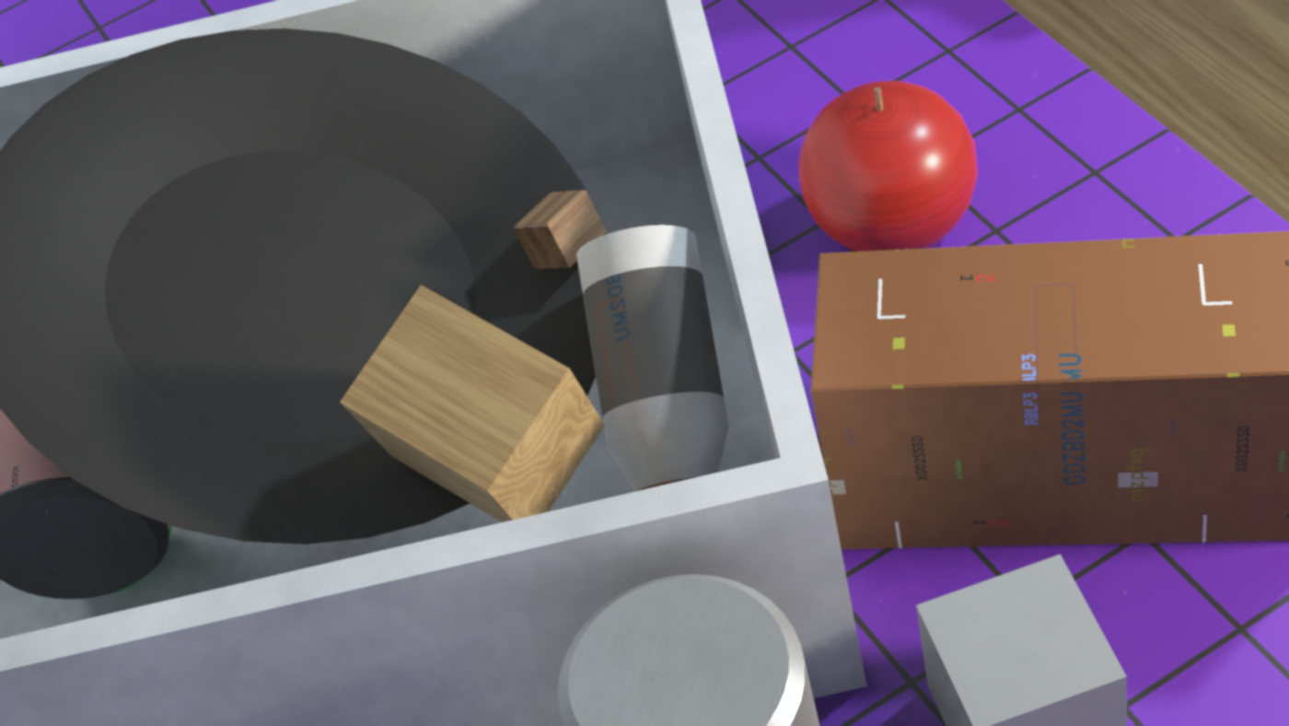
**Can you measure the block located at (474, 409) to the plate located at (260, 272)?**
about 14.6 cm

**Is the block located at (474, 409) nearer to the camera than the plate located at (260, 272), or the other way round?**
the block

**how far between the spot at (139, 248) and the bottle located at (654, 354)**
about 19.7 cm

**The spot at (579, 199) and the spot at (61, 444): distance?**
about 20.2 cm

**Tell me the distance from the camera to the bottle located at (654, 354).**
about 70.4 cm

**camera to the spot at (579, 199) distance pls**
about 75.1 cm

**Is distance camera to the spot at (61, 444) smaller than 40 cm?**
no

**Determine whether the spot at (335, 511) is positioned farther from the camera than the spot at (269, 54).**
no

